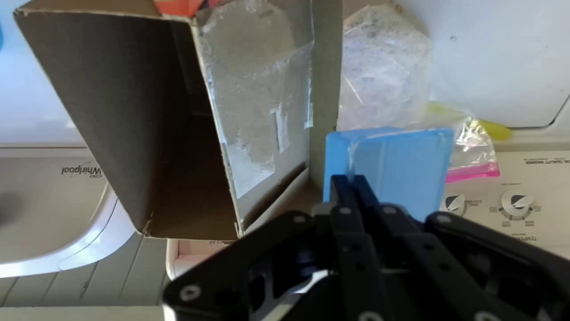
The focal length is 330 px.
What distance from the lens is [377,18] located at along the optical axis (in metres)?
0.360

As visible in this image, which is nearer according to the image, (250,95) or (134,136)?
(250,95)

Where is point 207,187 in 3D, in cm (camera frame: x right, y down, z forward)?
(-9.2, 3.0, 37.2)

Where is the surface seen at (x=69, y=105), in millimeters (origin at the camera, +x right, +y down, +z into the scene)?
(-151, -39, 227)

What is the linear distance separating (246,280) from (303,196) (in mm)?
271

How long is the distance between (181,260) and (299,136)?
0.878 feet

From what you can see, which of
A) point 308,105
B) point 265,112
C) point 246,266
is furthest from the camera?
point 308,105

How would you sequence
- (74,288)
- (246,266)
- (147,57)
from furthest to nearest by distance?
(74,288) > (147,57) > (246,266)

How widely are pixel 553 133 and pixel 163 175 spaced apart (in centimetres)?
59.1

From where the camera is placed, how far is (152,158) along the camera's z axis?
34.6cm

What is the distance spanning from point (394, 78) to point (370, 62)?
4.2 cm

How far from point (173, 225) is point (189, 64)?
0.714 ft

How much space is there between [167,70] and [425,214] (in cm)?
33.1

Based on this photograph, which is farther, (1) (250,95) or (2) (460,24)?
(2) (460,24)

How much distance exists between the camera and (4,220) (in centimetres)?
49.0

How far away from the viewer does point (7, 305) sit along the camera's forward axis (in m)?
0.699

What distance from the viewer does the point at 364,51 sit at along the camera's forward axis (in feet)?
1.252

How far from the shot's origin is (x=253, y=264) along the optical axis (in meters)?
0.096

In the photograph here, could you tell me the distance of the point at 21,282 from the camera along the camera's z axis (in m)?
0.734

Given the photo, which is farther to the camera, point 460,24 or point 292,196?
point 460,24

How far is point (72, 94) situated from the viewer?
0.228 meters

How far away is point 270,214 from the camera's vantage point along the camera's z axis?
34.2 centimetres

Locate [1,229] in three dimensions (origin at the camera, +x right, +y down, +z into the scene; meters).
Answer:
(-0.425, 0.101, 0.486)
